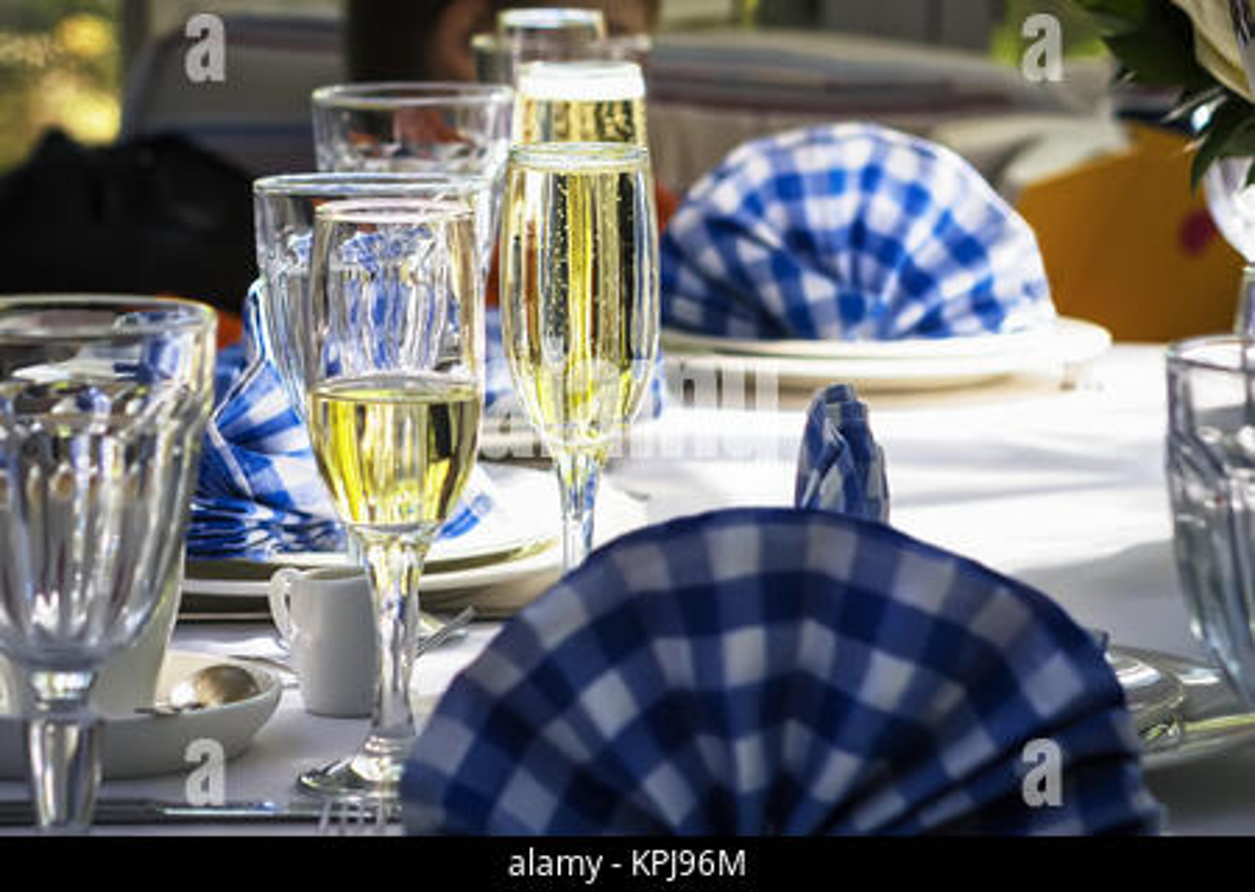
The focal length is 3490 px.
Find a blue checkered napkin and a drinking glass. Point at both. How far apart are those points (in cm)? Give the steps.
Blue checkered napkin: at (776, 698), depth: about 105.0 cm
Drinking glass: at (391, 419), depth: about 115.0 cm
Gap across the image: about 14.9 cm
Depth gap = 115.0 - 105.0 = 10.0 cm
Distance = sqrt(gap across the image^2 + depth gap^2) = sqrt(14.9^2 + 10.0^2) = 17.9 cm
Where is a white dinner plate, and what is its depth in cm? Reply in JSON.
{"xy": [458, 581], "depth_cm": 138.4}
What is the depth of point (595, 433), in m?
1.305
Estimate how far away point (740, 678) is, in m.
1.045
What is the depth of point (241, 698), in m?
1.222
